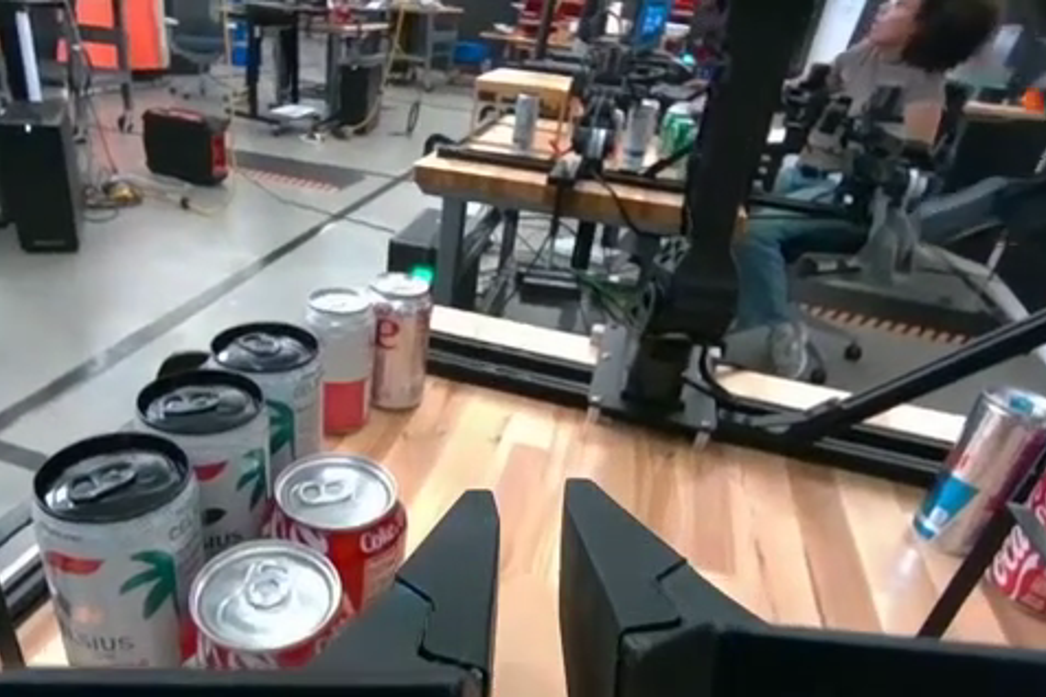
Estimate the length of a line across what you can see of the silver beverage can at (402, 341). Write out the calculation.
Real size ≈ 13.0 cm
Opposite edges: (402, 275), (402, 408)
Apparent size = 408 - 275 = 133 px
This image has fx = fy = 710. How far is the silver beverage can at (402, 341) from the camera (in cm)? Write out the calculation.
Depth = focal length · real size / apparent size = 710 · 13.0 / 133 = 69.4 cm
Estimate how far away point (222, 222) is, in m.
3.90
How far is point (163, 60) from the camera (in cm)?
522.0
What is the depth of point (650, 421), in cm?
71.8
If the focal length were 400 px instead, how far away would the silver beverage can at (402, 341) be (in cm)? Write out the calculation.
Depth = focal length · real size / apparent size = 400 · 13.0 / 133 = 39.1 cm
